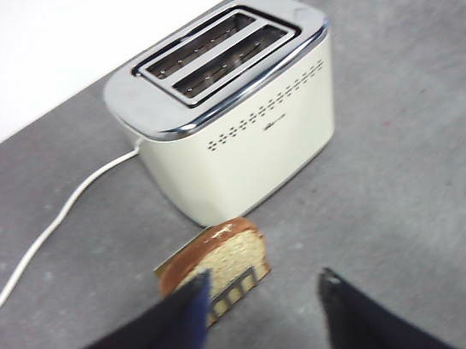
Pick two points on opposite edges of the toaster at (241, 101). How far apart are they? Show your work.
Actual size ≈ 22.4 cm
Edge pixels: (190, 22), (291, 177)
Size in the image = √((291 - 190)² + (177 - 22)²) = 185 px
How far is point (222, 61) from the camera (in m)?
0.413
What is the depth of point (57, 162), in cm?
63.5
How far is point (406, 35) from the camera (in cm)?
67.8
